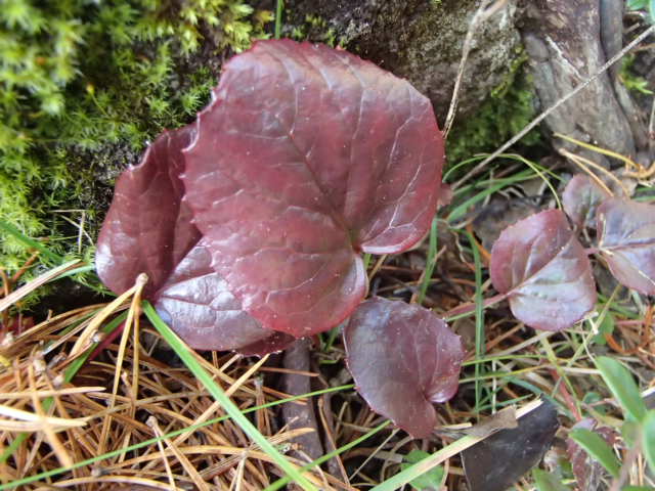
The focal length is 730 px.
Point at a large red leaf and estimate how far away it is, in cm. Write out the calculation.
Location: (309, 179)
Endpoints: (276, 328), (338, 50)
Apparent span = √((338 − 276)² + (328 − 50)²) = 285 px
Real span ≈ 5.8 cm
Depth = focal length × real span / apparent span = 730 × 5.8 / 285 = 14.9 cm
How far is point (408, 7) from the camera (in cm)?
16.5
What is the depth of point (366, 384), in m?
0.159
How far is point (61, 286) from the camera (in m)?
0.167
